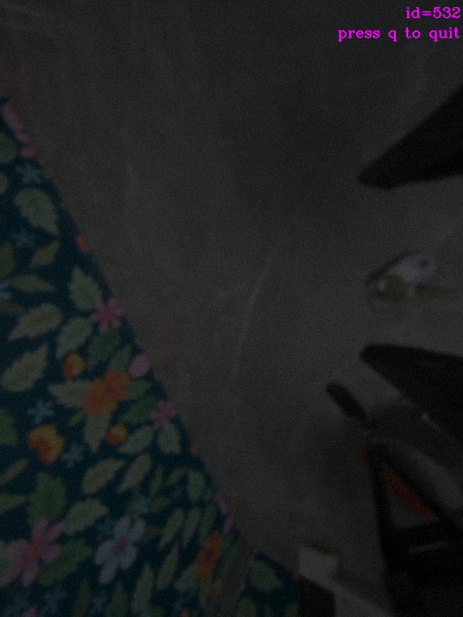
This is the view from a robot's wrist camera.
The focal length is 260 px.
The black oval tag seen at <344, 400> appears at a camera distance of 0.308 metres.
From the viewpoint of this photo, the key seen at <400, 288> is 0.208 metres away.
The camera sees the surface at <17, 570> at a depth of 0.409 metres.
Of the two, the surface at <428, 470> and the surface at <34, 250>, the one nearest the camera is the surface at <428, 470>.
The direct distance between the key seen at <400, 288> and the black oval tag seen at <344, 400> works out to 0.152 metres.
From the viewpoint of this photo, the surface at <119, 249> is 0.363 metres away.
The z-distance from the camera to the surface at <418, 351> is 0.093 metres.
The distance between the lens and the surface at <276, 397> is 0.369 metres.
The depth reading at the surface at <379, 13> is 0.128 metres.
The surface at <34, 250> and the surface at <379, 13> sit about 0.449 metres from each other.
